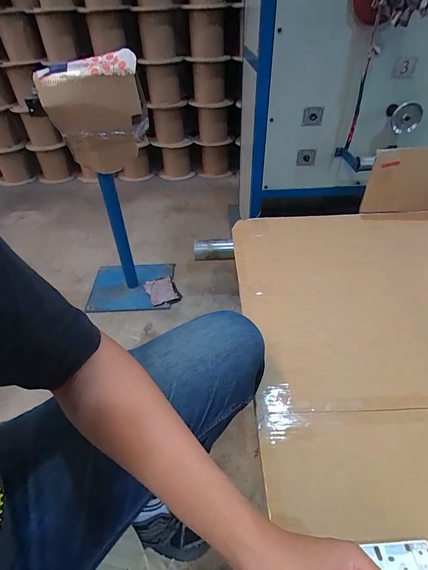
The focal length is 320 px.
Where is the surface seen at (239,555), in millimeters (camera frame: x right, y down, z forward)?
(22, 233, 276)

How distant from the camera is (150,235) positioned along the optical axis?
89.88 inches

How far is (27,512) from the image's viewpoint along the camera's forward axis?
0.343m

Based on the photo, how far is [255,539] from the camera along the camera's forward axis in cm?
27.8

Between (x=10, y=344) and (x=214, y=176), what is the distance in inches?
106.18

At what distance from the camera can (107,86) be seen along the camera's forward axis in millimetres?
1126

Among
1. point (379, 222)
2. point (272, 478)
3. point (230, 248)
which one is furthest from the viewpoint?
point (230, 248)

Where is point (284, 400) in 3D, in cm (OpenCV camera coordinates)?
(11.5, 18.8, 52.1)

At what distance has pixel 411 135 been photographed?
1820mm

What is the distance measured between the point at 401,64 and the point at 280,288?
1.195 meters

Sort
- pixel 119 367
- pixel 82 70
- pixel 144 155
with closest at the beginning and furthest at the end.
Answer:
pixel 119 367
pixel 82 70
pixel 144 155

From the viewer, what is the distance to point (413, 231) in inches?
33.15

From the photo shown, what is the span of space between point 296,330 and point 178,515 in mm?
399

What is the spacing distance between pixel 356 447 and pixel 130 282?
5.094 ft

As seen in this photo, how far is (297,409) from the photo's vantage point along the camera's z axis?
50.9 cm

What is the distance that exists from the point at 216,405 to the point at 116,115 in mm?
1140

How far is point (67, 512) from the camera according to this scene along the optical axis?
0.354 metres

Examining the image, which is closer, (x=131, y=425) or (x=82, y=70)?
(x=131, y=425)

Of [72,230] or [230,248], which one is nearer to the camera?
[230,248]

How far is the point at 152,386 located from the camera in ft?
1.220

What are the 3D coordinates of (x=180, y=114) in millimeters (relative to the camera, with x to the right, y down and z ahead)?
(-263, -1331, 2498)

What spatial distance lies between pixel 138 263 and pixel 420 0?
160.3cm

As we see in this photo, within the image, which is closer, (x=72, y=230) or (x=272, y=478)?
(x=272, y=478)
